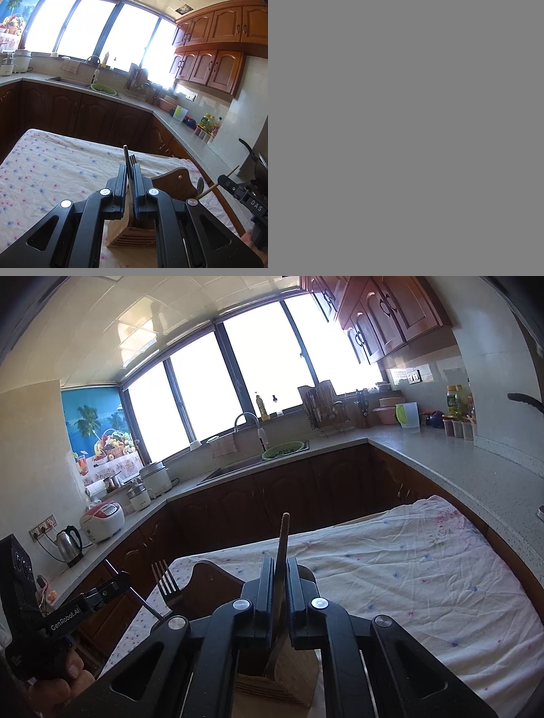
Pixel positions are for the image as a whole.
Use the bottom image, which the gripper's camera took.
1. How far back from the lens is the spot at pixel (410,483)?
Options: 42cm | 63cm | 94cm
63cm
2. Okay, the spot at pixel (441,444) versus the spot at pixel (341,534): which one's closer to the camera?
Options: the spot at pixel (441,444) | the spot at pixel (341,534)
the spot at pixel (341,534)
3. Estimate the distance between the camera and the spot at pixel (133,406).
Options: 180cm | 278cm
180cm
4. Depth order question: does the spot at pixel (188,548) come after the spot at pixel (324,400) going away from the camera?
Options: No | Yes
Yes
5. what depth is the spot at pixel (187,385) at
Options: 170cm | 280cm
170cm
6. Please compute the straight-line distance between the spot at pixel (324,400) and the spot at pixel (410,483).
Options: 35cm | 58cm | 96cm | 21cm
96cm
